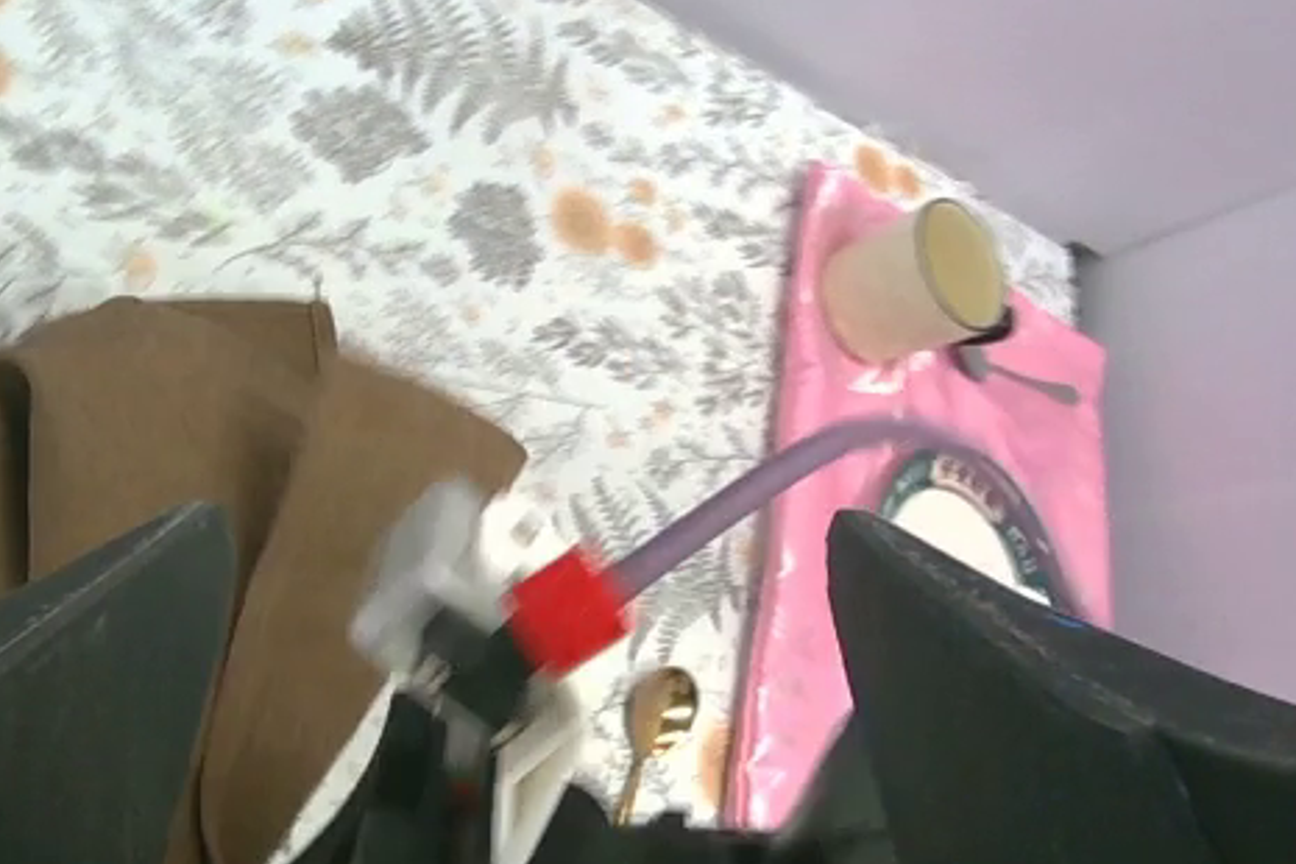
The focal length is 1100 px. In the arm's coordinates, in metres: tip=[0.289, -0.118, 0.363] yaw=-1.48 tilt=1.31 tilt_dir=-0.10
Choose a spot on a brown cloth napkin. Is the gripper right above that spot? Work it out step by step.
Brown cloth napkin: at (126, 408)
Where the gripper would land: (5, 711)
Offset right in the picture ≈ 0.014 m
Offset up in the picture ≈ 0.106 m
Picture right, in the arm's axes = (cos(yaw), sin(yaw)) = (cos(-1.48), sin(-1.48)) = (0.091, -0.996)
Picture up, in the arm's axes = (-sin(yaw), cos(yaw)) = (0.996, 0.091)
Move = offset right × picture right + offset up × picture up = 0.014 × (0.091, -0.996) + 0.106 × (0.996, 0.091) = (0.107, -0.004) m
New position = tip + move = (0.289, -0.118) + (0.107, -0.004) = (0.396, -0.122) m
Distance to move = √(0.107² + (-0.004)²) = 0.107 m
Lined up (within 0.02 m)? 0.107 ≥ 0.02, so no
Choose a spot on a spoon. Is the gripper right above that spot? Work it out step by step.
Spoon: at (664, 700)
Where the gripper would land: (5, 711)
Offset right in the picture ≈ 0.301 m
Offset up in the picture ≈ 0.022 m
Picture right, in the arm's axes = (cos(yaw), sin(yaw)) = (cos(-1.48), sin(-1.48)) = (0.091, -0.996)
Picture up, in the arm's axes = (-sin(yaw), cos(yaw)) = (0.996, 0.091)
Move = offset right × picture right + offset up × picture up = 0.301 × (0.091, -0.996) + 0.022 × (0.996, 0.091) = (0.049, -0.298) m
New position = tip + move = (0.289, -0.118) + (0.049, -0.298) = (0.338, -0.416) m
Distance to move = √(0.049² + (-0.298)²) = 0.302 m
Lined up (within 0.02 m)? 0.302 ≥ 0.02, so no
